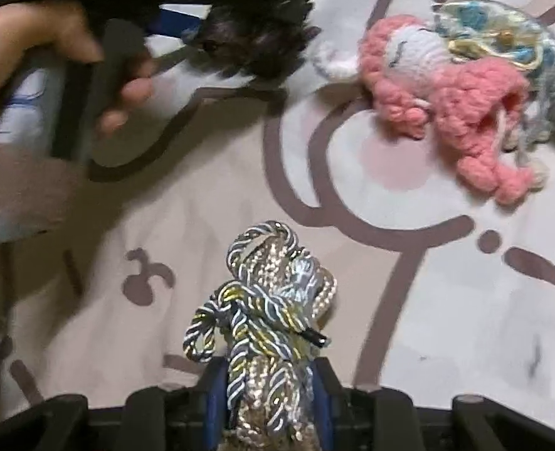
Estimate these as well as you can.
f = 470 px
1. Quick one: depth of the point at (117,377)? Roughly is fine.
0.21 m or so.
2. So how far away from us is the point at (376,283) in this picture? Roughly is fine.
Looks like 0.21 m.
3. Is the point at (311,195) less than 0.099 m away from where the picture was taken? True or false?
false
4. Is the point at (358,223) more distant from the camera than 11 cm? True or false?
true
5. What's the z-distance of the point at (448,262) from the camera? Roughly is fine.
Roughly 0.21 m from the viewpoint.
